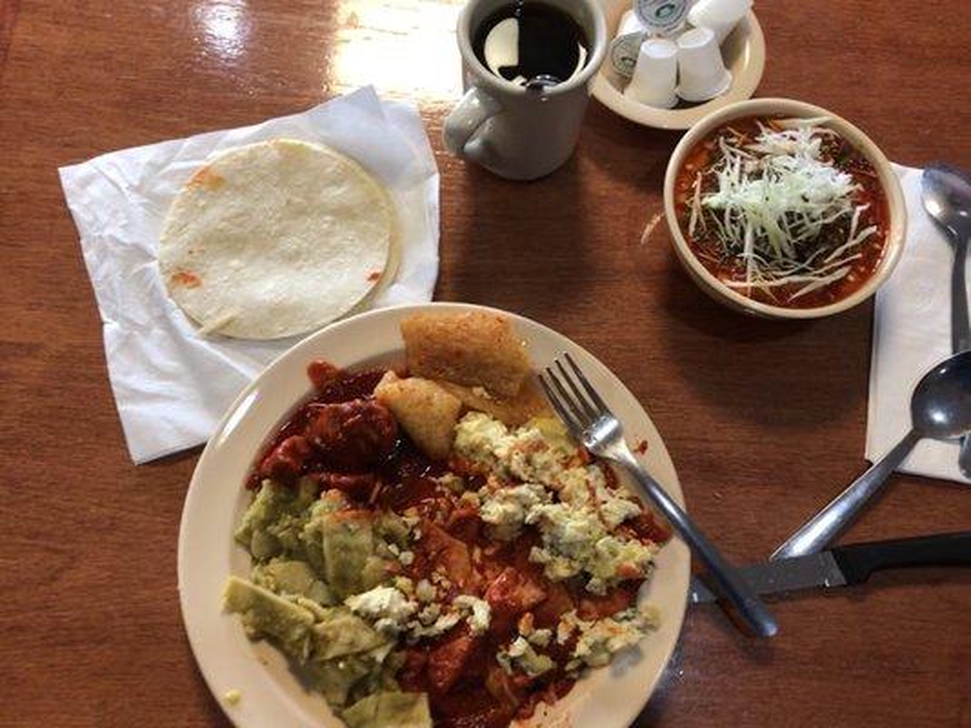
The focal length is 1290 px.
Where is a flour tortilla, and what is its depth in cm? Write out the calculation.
Pixel: (275, 241)
Edges: (162, 272), (391, 208)
Size in the image = sqrt((391 - 162)^2 + (272 - 208)^2) = 238 px
Physical size: about 13.1 cm
Distance = focal length * physical size / size in the image = 1290 * 13.1 / 238 = 71.0 cm
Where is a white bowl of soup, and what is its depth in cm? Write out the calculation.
Pixel: (784, 210)
Edges: (670, 162), (899, 257)
Size in the image = sqrt((899 - 670)^2 + (257 - 162)^2) = 248 px
Physical size: about 13.2 cm
Distance = focal length * physical size / size in the image = 1290 * 13.2 / 248 = 68.7 cm
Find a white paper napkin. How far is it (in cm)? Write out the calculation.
Pixel: (140, 303)
Edges: (108, 350), (417, 113)
Size in the image = sqrt((417 - 108)^2 + (350 - 113)^2) = 389 px
Physical size: about 21.3 cm
Distance = focal length * physical size / size in the image = 1290 * 21.3 / 389 = 70.6 cm
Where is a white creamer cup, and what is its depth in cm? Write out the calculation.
Pixel: (700, 66)
Edges: (697, 28), (704, 101)
Size in the image = sqrt((704 - 697)^2 + (101 - 28)^2) = 73 px
Physical size: about 4.1 cm
Distance = focal length * physical size / size in the image = 1290 * 4.1 / 73 = 72.5 cm
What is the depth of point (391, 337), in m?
0.662
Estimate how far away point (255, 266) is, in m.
0.706
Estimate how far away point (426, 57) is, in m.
0.757
